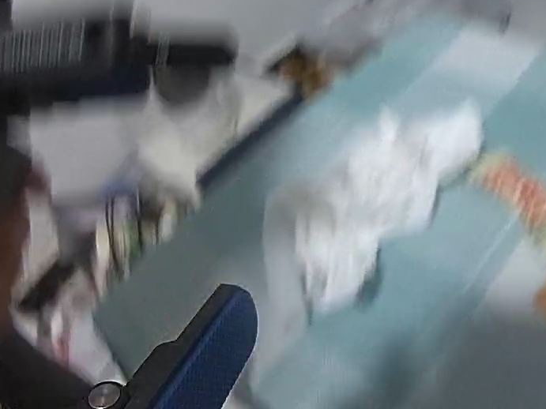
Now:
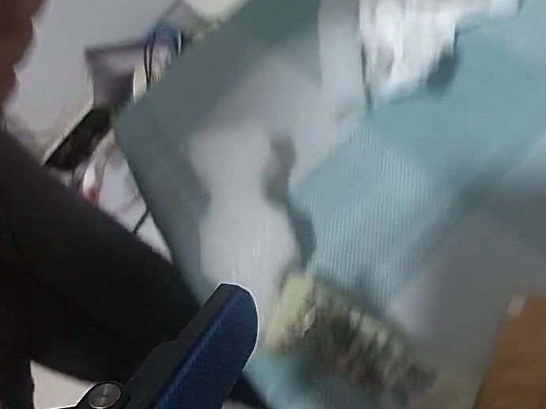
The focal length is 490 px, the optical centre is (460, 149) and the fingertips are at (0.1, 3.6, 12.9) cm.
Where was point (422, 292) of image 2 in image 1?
out of view
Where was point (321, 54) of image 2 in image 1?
[267, 268]
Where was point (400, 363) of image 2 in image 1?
out of view
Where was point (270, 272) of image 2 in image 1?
out of view
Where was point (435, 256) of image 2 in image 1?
out of view
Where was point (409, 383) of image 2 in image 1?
out of view
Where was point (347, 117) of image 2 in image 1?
[292, 327]
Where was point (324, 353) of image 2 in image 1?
out of view
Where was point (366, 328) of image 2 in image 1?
out of view
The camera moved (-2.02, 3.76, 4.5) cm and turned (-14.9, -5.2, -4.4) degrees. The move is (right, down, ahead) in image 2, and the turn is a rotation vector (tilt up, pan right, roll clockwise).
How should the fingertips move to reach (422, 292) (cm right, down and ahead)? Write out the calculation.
Same point in image 1: out of view, so can't triangulate
Depth by eye ~ 17.1 cm
Right of the camera ~ -1.3 cm
Down from the camera ~ 5.2 cm
Offset = (right, down, depth) - fingertips = (-1.3, 5.2, 17.1) - (0.1, 3.6, 12.9) = (-1.4, 1.6, 4.2) cm
Is that point where the fingertips would close? no
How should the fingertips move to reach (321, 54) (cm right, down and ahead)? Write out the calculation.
Same point in image 1: (267, 268)
Lens distortion: too large to triangulate
Depth by eye ~ 22.8 cm
Right of the camera ~ -6.7 cm
Down from the camera ~ -4.6 cm
Offset = (right, down, depth) - fingertips = (-6.7, -4.6, 22.8) - (0.1, 3.6, 12.9) = (-6.8, -8.2, 9.9) cm
Is that point where the fingertips would close? no
